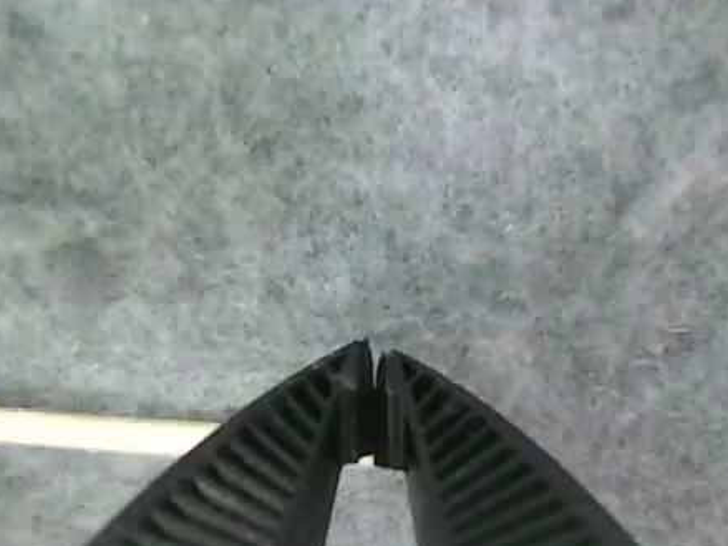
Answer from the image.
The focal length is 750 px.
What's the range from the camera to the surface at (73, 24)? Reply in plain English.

Looks like 5.3 inches.

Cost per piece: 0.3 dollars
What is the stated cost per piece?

The stated cost is 0.3 dollars per piece.

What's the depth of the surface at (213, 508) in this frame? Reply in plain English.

Depth: 3.7 inches.

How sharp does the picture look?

soft and somewhat blurry

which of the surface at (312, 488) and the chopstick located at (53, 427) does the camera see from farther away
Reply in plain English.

It's the chopstick located at (53, 427).

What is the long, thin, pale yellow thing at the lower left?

It is a thin straight stick, possibly a chopstick.

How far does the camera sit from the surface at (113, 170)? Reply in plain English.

5.4 inches, roughly.

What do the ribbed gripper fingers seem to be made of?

black rubber or plastic

